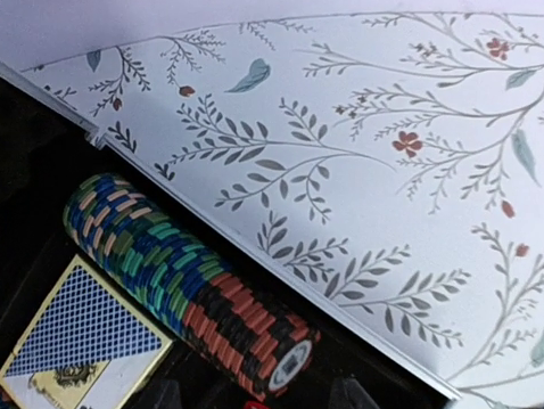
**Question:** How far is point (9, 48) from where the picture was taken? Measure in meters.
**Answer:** 0.199 metres

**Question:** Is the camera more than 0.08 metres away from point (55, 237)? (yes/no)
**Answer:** yes

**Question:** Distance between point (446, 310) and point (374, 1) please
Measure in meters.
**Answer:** 0.175 metres

